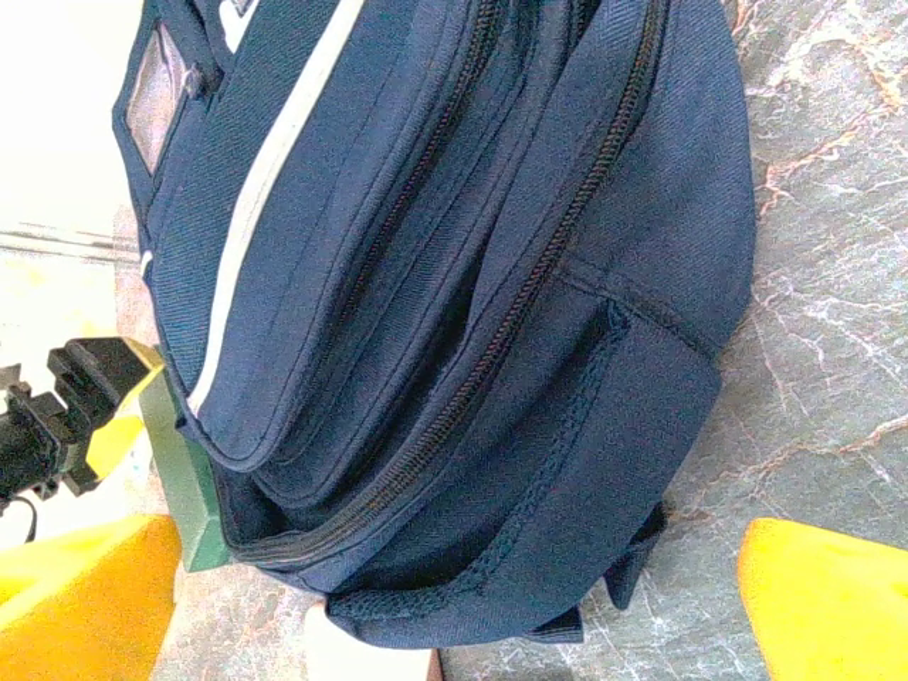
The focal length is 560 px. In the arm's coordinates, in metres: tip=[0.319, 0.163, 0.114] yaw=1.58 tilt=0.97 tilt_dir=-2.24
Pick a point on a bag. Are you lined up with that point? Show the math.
Bag: at (446, 233)
Where the gripper would land if it went straight down: (718, 477)
Offset right in the image ~ -0.046 m
Offset up in the image ~ 0.068 m
Image right, in the arm's axes = (cos(yaw), sin(yaw)) = (cos(1.58), sin(1.58)) = (-0.009, 1.000)
Image up, in the arm's axes = (-sin(yaw), cos(yaw)) = (-1.000, -0.009)
Move = offset right * image right + offset up * image up = -0.046 * (-0.009, 1.000) + 0.068 * (-1.000, -0.009) = (-0.068, -0.047) m
Goal = tip + move = (0.319, 0.163) + (-0.068, -0.047) = (0.251, 0.116) m
Length of the move = sqrt((-0.068)**2 + (-0.047)**2) = 0.083 m
Lined up (within 0.02 m)? 0.083 >= 0.02, so no
